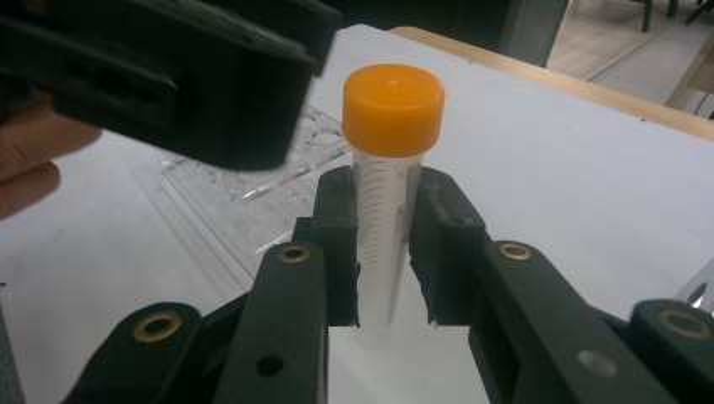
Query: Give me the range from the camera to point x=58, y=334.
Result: 194 mm
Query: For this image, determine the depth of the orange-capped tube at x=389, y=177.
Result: 73 mm
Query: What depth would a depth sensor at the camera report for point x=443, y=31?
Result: 1369 mm
